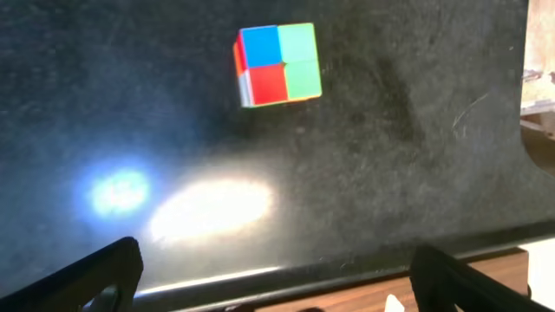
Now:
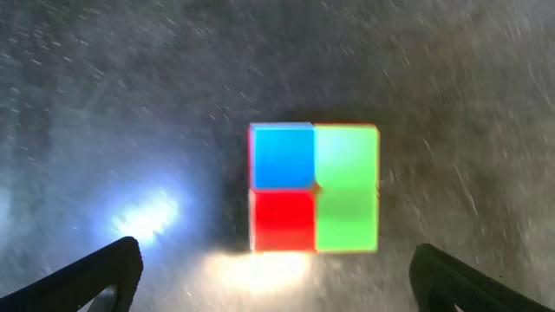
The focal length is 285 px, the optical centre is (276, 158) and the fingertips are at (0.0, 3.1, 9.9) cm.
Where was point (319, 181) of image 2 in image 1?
[284, 59]
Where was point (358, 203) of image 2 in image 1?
[308, 68]
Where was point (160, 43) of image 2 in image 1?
out of view
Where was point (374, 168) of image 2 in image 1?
[314, 47]
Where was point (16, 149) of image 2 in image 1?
[59, 81]
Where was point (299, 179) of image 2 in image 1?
[272, 58]
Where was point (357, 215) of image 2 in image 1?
[308, 75]
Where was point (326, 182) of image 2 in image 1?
[288, 59]
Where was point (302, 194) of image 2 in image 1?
[275, 65]
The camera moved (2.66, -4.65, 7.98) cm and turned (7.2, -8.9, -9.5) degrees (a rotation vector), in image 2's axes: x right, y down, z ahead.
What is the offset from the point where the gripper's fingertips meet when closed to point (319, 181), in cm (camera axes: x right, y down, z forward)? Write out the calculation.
Match in image 1: (284, 59)
Lens distortion: small
Corrected for the turn = (284, 59) rotated by (-7.2, 8.9, 9.5) degrees = (341, 102)
Parallax in y = 102 - 181 = -79 px
Pixels from centre = 102 - 158 = -56 px
Depth = (focal length * move down - pixels from centre * move ahead) / parallax = (285 * (-4.65) - (-56) * 7.98) / (-79) = (-1325.25 - (-446.88)) / (-79) = -878.37 / (-79) = 11.1 cm
Right of the camera = (x - centre x) * depth / focal length = (319 - 276) * 11.1 / 285 = 1.7 cm
Down from the camera = (y - centre y) * depth / focal length = (181 - 158) * 11.1 / 285 = 0.9 cm
From the fingertips = (right, down, depth) - fingertips = (1.7, 0.9, 11.1) - (0.0, 3.1, 9.9) = (1.7, -2.2, 1.2) cm
Would the fingertips close on that exact spot? no
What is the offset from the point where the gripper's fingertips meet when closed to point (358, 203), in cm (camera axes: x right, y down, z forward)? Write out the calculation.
Match in image 1: (308, 68)
Lens distortion: small
Corrected for the turn = (308, 68) rotated by (-7.2, 8.9, 9.5) degrees = (364, 114)
Parallax in y = 114 - 203 = -89 px
Pixels from centre = 114 - 158 = -44 px
Depth = (focal length * move down - pixels from centre * move ahead) / parallax = (285 * (-4.65) - (-44) * 7.98) / (-89) = (-1325.25 - (-351.12)) / (-89) = -974.13 / (-89) = 10.9 cm
Right of the camera = (x - centre x) * depth / focal length = (358 - 276) * 10.9 / 285 = 3.1 cm
Down from the camera = (y - centre y) * depth / focal length = (203 - 158) * 10.9 / 285 = 1.7 cm
From the fingertips = (right, down, depth) - fingertips = (3.1, 1.7, 10.9) - (0.0, 3.1, 9.9) = (3.1, -1.4, 1.0) cm
Would the fingertips close on that exact spot? no
